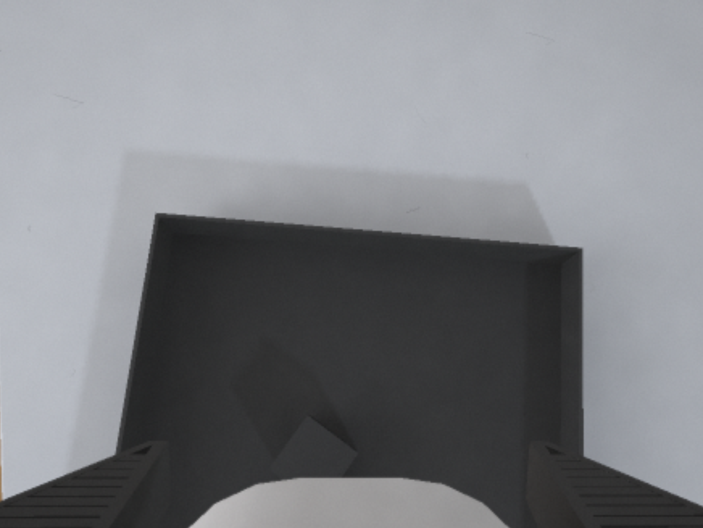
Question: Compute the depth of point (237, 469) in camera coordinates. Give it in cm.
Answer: 35.6cm

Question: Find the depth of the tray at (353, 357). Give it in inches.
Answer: 14.6in

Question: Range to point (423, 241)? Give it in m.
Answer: 0.361m

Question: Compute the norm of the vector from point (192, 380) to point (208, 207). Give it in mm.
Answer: 104mm

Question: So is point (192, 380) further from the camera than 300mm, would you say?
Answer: Yes

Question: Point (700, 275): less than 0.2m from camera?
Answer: No

